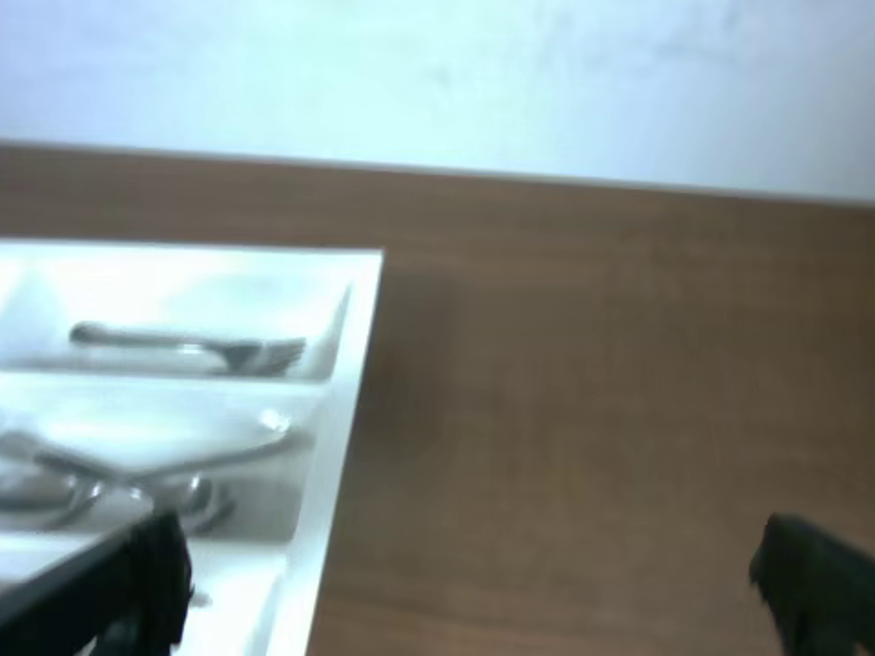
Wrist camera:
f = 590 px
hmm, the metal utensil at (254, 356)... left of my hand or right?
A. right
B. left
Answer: B. left
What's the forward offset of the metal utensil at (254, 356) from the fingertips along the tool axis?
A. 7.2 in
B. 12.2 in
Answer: B. 12.2 in
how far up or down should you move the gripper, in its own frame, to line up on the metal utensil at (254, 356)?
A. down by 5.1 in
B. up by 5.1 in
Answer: A. down by 5.1 in
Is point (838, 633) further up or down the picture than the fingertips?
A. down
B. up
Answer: A. down
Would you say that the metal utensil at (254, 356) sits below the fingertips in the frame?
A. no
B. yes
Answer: A. no
